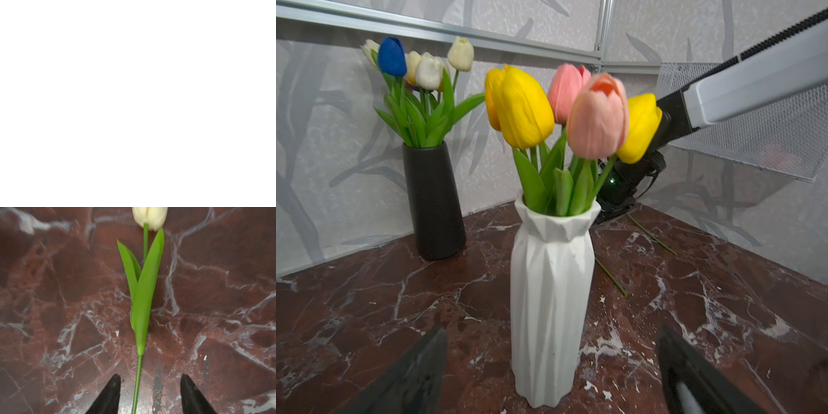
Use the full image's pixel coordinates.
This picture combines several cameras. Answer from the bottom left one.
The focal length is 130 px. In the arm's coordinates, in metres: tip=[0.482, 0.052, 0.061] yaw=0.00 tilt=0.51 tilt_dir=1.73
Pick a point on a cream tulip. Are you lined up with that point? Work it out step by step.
Cream tulip: at (150, 210)
Spot straight below the gripper: (151, 357)
Offset right in the image ≈ 0.001 m
Offset up in the image ≈ 0.144 m
Image right, in the arm's axes = (cos(yaw), sin(yaw)) = (cos(0.00), sin(0.00)) = (1.000, 0.000)
Image up, in the arm's axes = (-sin(yaw), cos(yaw)) = (0.000, 1.000)
Move = offset right · image right + offset up · image up = 0.001 · (1.000, 0.000) + 0.144 · (0.000, 1.000) = (0.001, 0.144) m
Target = tip + move = (0.482, 0.052) + (0.001, 0.144) = (0.483, 0.196) m
Distance to move = √(0.001² + 0.144²) = 0.144 m
Lined up (within 0.02 m)? 0.144 ≥ 0.02, so no
